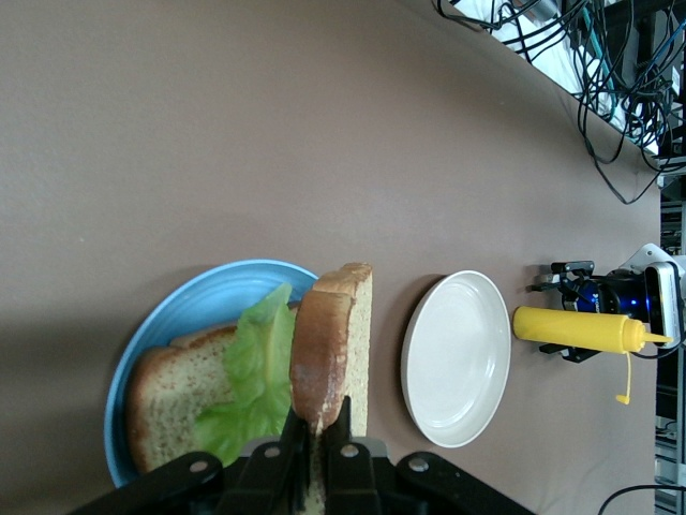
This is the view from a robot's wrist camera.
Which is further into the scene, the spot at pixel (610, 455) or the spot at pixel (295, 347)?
The spot at pixel (610, 455)
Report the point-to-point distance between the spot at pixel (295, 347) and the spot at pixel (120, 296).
180 mm
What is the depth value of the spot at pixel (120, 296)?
267 mm
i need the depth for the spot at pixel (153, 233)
280 mm
